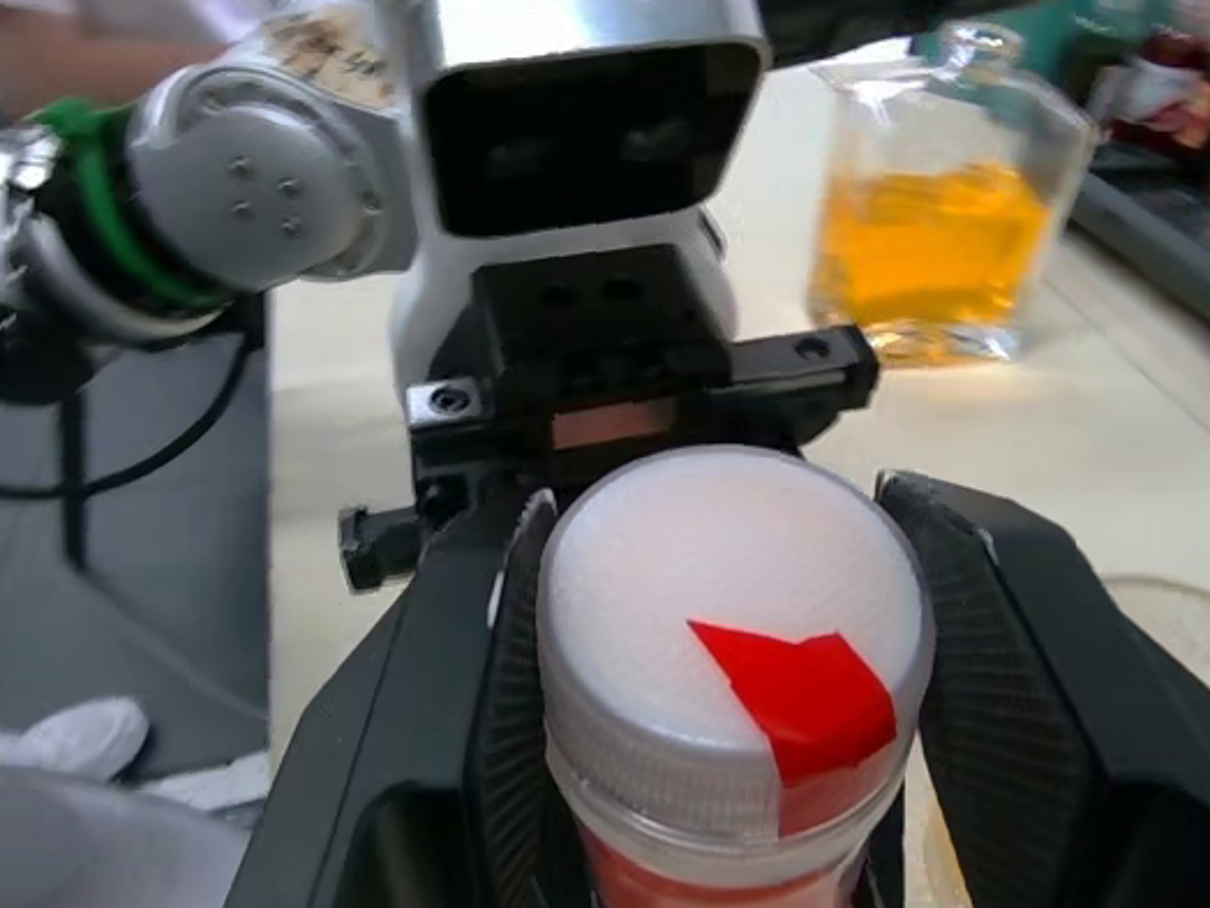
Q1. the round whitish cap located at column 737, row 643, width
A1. roughly 32 mm

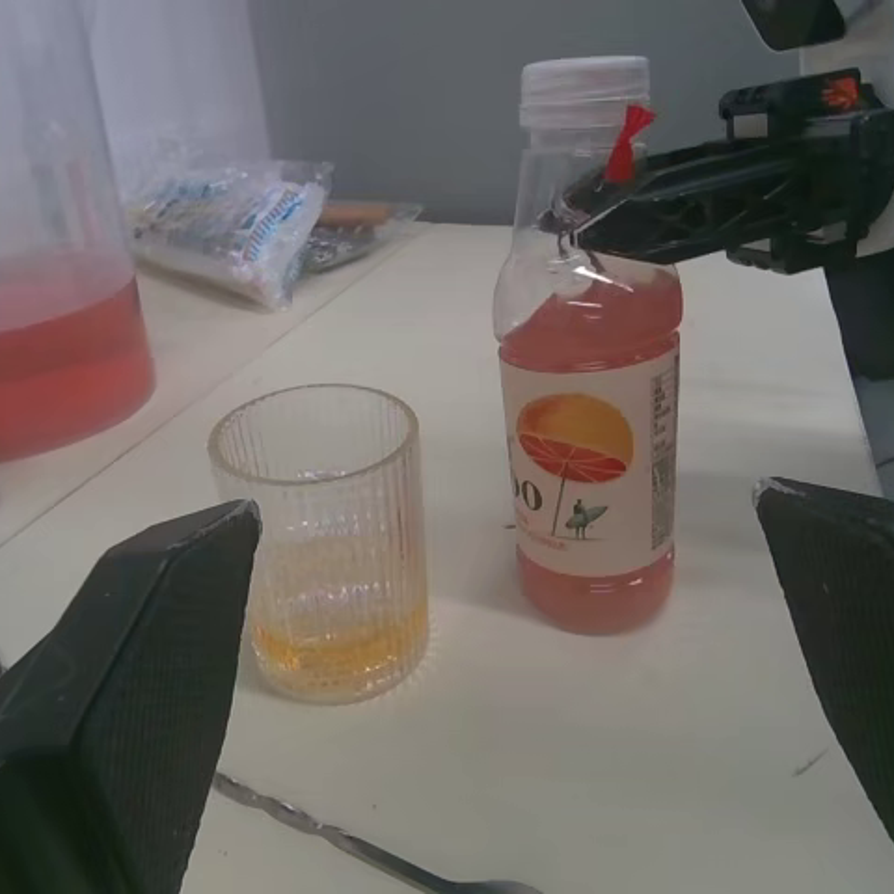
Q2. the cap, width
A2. roughly 19 mm

